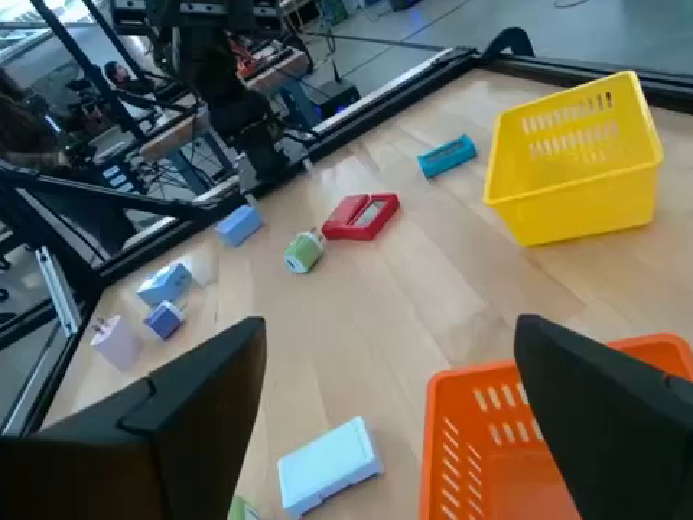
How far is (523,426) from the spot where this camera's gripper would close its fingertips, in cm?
16.4

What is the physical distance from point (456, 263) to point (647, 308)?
0.148 meters

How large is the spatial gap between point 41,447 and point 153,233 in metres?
0.822

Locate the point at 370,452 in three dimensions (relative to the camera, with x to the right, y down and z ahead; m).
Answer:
(0.014, 0.111, 0.271)

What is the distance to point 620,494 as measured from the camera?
71mm

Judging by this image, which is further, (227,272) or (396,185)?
(227,272)

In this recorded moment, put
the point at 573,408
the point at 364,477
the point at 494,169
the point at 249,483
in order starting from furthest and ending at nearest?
the point at 494,169, the point at 249,483, the point at 364,477, the point at 573,408

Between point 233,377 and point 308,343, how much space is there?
325 millimetres

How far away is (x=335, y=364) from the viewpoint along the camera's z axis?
36.8 centimetres

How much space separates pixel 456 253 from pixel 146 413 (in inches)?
14.22

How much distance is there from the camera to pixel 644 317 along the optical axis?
27.0cm

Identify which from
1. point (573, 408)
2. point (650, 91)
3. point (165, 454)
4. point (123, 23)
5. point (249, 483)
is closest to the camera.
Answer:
point (165, 454)

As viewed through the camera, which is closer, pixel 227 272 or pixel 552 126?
pixel 552 126

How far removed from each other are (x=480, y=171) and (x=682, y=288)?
9.77 inches

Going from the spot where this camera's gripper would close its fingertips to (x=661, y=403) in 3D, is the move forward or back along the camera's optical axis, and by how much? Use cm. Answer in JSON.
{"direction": "back", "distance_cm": 4.5}

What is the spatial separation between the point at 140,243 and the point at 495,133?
62.5 centimetres

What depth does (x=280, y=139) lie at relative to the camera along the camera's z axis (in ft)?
2.553

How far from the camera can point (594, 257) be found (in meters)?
0.323

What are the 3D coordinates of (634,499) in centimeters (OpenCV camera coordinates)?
(4.3, 3.5, 6.9)

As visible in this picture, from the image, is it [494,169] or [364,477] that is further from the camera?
[494,169]

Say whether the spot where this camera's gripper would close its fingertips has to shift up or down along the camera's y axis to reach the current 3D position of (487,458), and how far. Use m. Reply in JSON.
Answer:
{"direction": "down", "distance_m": 0.087}

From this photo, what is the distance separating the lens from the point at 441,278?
1.266 feet

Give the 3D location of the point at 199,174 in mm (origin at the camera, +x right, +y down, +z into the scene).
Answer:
(-629, -370, 2015)

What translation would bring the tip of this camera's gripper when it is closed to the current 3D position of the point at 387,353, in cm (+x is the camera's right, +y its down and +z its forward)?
(1.9, 5.1, 24.0)

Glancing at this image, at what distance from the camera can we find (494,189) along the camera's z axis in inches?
13.86

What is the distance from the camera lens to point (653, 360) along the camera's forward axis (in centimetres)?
19.4

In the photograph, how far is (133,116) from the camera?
226.4cm
